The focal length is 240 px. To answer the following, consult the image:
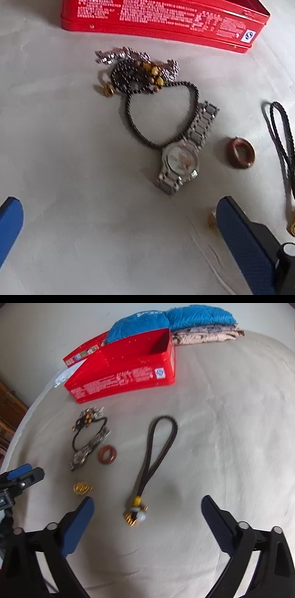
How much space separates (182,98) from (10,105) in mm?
151

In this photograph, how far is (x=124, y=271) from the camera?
14.1cm

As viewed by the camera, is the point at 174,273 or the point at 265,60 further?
the point at 265,60

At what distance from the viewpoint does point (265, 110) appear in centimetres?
24.9

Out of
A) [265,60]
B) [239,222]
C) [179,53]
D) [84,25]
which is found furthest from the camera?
[265,60]

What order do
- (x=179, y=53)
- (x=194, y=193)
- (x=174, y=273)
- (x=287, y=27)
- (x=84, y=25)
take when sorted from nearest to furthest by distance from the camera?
(x=174, y=273) < (x=194, y=193) < (x=84, y=25) < (x=179, y=53) < (x=287, y=27)

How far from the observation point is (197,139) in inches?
7.81

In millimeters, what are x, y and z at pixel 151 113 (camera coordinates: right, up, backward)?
(3, 28, -202)

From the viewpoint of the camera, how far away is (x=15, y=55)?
192 millimetres

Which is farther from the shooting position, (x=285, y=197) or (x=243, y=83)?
(x=243, y=83)

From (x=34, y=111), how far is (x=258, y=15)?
0.268m

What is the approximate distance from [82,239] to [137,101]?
120 millimetres

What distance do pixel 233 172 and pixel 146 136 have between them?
0.266 ft

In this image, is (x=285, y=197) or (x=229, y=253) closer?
(x=229, y=253)

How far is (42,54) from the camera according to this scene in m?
0.201

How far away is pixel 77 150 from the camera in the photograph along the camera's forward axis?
0.555ft

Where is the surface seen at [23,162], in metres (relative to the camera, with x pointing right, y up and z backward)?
(-0.086, -0.012, -0.153)

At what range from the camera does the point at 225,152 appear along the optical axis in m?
0.205

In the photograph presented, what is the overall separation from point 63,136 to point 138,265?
0.105m

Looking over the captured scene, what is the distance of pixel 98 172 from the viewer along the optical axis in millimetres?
166

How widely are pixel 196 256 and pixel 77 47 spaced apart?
211 mm

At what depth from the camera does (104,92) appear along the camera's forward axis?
0.198 metres

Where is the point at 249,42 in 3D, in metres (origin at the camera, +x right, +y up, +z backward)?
(0.138, 0.135, -0.279)
